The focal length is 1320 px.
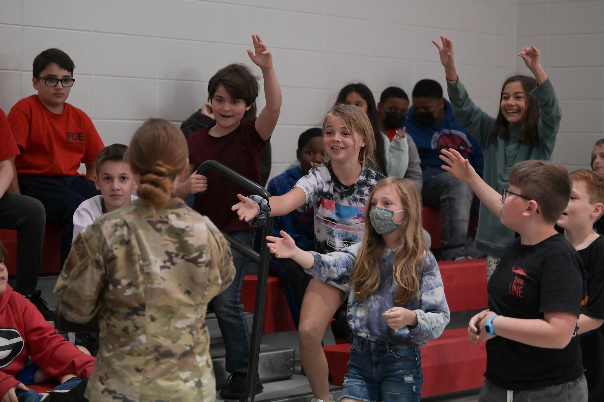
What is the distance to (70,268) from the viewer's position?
3125mm

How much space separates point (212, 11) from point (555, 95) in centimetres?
314

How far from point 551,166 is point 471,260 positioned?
457 cm

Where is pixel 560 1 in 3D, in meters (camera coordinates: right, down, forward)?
(2.19, -1.69, 11.12)

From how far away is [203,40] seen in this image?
8570 mm

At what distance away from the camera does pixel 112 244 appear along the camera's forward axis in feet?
10.2

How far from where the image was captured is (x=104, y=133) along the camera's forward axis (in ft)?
26.2

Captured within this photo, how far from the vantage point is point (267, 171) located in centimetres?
823

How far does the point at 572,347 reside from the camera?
13.0 feet

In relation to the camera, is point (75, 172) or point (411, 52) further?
point (411, 52)

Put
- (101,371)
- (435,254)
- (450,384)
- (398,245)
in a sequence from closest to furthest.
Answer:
(101,371) < (398,245) < (450,384) < (435,254)

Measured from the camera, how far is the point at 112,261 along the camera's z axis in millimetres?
3100

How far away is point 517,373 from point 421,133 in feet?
19.5

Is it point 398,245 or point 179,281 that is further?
point 398,245

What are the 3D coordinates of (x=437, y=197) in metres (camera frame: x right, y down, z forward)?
(0.96, -0.02, 9.33)

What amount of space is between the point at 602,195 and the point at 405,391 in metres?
1.17

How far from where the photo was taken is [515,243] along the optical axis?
4172 millimetres

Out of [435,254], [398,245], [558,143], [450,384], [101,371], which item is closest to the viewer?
[101,371]

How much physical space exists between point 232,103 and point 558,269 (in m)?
2.85

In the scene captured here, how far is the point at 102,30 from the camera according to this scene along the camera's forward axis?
7812mm

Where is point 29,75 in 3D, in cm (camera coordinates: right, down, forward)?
(-154, -71, 743)

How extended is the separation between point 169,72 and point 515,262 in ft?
15.5

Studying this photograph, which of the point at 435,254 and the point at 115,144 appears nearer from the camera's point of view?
the point at 115,144
